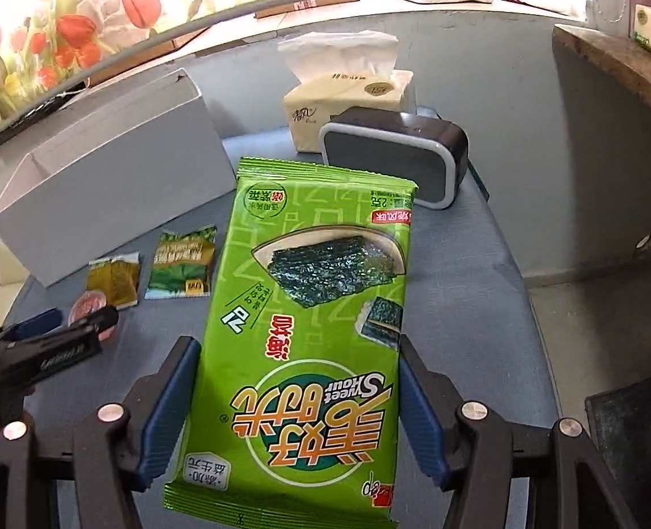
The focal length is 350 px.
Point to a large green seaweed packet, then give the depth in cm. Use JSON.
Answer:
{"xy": [313, 326], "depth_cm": 11.1}

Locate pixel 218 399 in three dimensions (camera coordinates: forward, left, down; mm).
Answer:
(100, 32, 42)

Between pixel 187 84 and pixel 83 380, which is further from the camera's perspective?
pixel 187 84

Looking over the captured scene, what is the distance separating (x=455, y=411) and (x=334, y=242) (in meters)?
0.07

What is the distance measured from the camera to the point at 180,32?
0.40m

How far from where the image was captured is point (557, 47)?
41.7cm

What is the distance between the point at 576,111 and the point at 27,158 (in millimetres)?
963

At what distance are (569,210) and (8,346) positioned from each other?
0.97 metres

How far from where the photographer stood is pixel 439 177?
0.28 meters

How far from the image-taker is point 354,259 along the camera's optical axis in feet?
0.39

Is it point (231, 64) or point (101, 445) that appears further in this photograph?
point (231, 64)

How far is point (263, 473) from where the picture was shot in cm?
9.1

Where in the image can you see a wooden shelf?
(650, 86)

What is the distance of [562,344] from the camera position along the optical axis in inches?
31.45

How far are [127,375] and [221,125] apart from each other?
18.46 inches

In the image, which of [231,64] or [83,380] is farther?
[231,64]

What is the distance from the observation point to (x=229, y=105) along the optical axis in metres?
0.54

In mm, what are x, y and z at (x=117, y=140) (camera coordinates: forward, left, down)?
(286, 202, -122)

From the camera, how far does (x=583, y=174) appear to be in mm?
606
